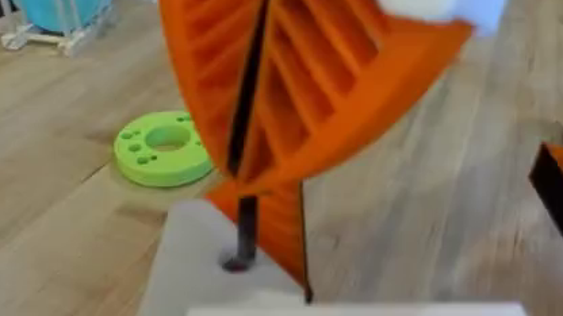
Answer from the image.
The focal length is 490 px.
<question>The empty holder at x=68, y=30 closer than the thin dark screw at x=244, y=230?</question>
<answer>no</answer>
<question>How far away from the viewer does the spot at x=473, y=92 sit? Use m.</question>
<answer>0.555 m</answer>
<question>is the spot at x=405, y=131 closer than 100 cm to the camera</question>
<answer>yes</answer>
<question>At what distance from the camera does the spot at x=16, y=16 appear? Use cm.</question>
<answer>61.9 cm</answer>
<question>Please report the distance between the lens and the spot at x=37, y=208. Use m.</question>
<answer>0.394 m</answer>
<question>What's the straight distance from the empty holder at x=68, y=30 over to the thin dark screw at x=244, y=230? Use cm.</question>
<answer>56.6 cm</answer>
